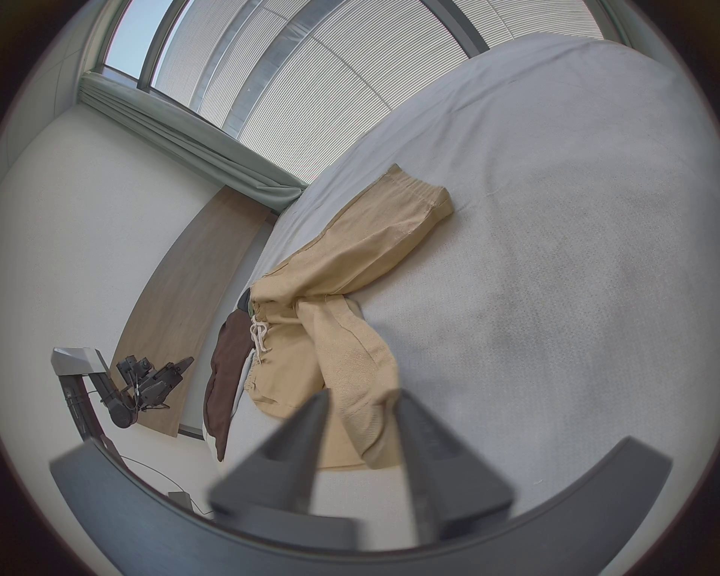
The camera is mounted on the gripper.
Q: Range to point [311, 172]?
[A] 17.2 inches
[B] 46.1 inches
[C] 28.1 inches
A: [B] 46.1 inches
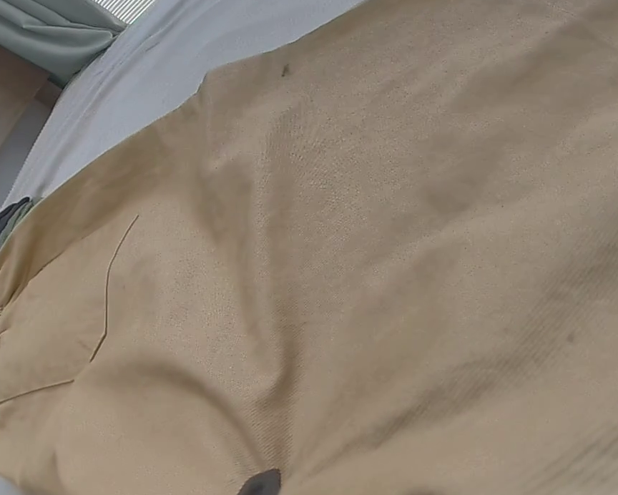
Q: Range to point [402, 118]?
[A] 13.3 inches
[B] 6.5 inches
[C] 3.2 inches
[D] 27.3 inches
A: [B] 6.5 inches
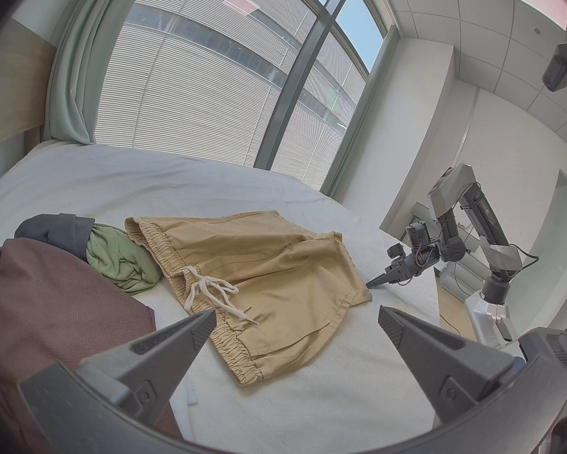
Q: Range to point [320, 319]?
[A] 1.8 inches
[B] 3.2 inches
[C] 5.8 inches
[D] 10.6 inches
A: [D] 10.6 inches
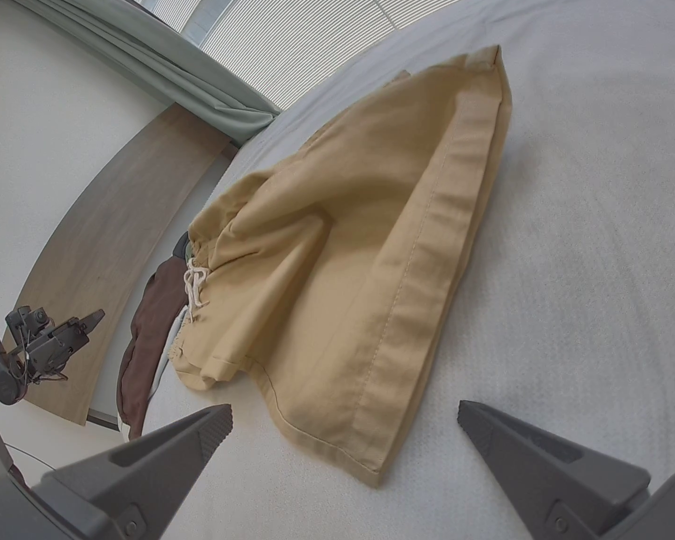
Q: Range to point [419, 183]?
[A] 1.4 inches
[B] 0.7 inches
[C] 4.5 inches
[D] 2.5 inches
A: [C] 4.5 inches
